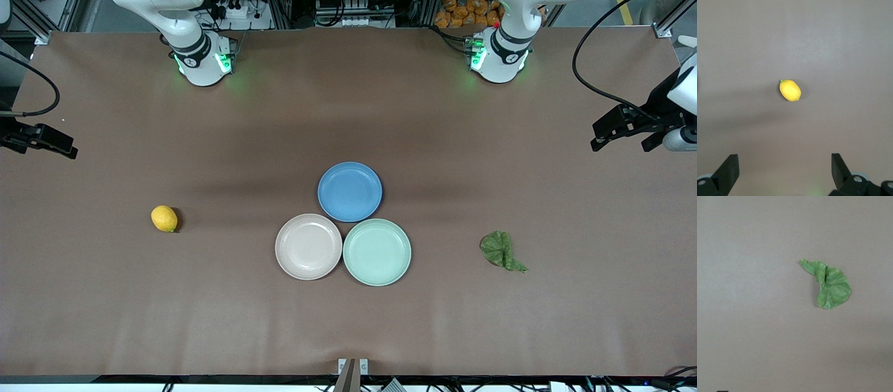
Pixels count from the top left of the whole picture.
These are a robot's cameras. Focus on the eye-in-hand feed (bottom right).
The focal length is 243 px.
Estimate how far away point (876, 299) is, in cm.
61.9
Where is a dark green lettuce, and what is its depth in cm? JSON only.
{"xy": [830, 284], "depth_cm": 60.6}
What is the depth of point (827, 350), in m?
0.624
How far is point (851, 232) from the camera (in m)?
0.607
